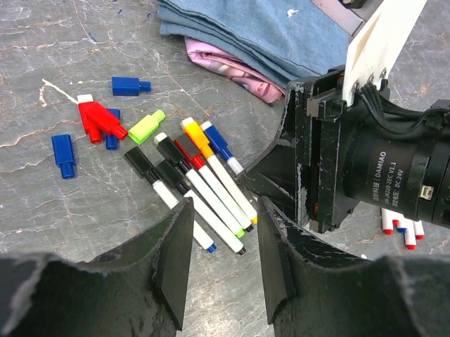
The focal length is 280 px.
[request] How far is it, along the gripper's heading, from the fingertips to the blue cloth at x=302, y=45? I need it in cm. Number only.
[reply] 20.6
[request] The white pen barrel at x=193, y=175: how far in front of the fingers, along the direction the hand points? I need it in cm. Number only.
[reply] 6.4
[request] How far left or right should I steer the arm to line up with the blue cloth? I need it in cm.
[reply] right 8.2
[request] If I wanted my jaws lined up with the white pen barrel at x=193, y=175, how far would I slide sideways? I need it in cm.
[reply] left 2.8
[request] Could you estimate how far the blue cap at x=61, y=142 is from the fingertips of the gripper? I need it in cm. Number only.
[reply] 14.2
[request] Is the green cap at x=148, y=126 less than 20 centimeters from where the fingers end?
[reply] Yep.
